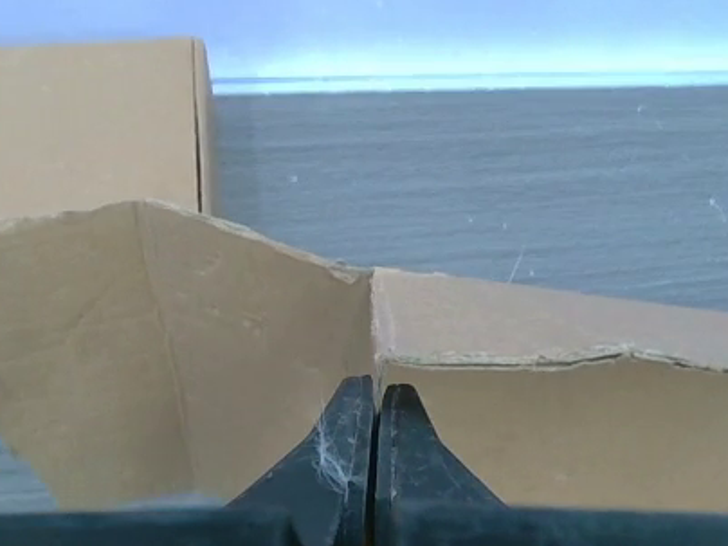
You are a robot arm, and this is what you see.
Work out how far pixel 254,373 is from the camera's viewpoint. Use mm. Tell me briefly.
From the lens, pixel 254,373 is about 200 mm away.
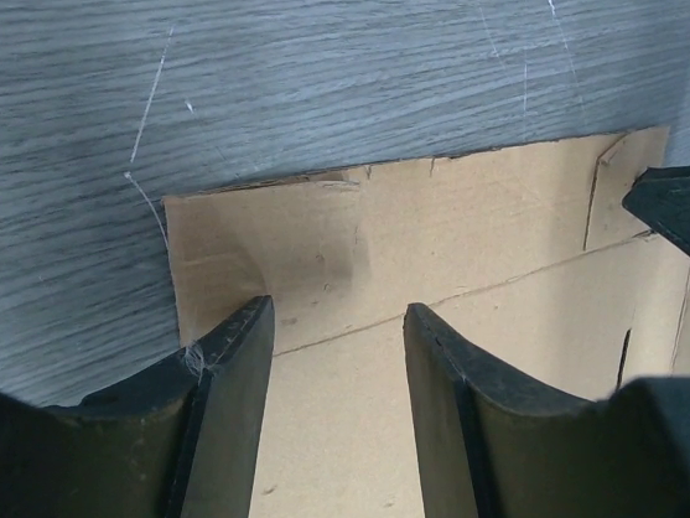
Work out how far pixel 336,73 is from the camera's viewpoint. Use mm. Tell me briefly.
From the lens, pixel 336,73 is about 143 mm away.
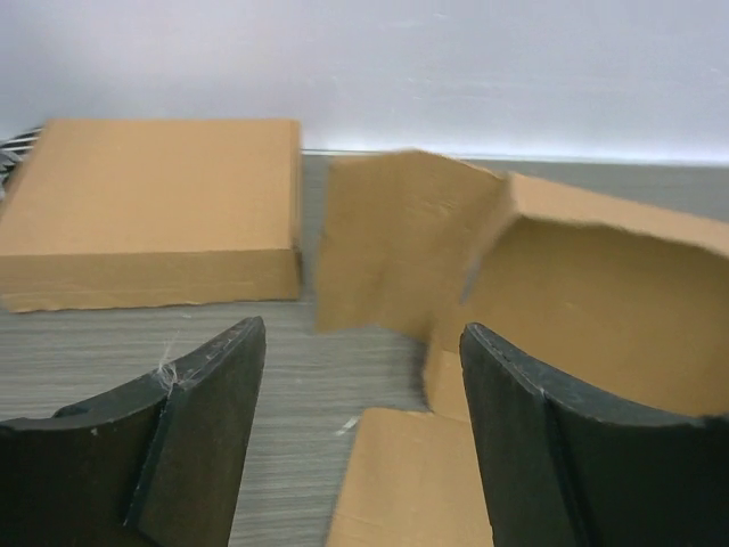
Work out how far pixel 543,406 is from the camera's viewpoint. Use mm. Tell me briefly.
From the lens, pixel 543,406 is about 81 mm away.
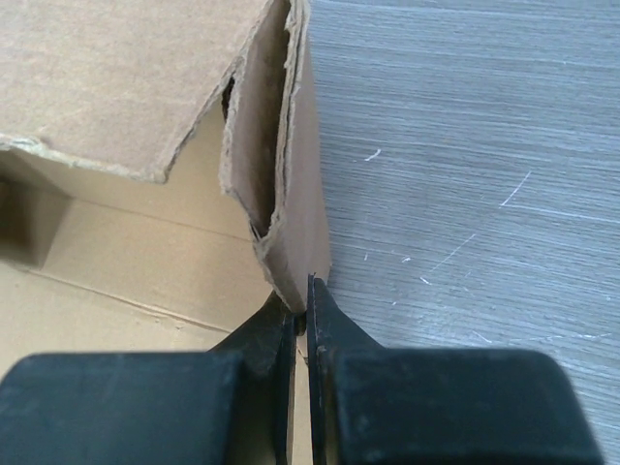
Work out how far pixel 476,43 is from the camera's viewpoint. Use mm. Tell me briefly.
From the lens, pixel 476,43 is about 251 mm away.
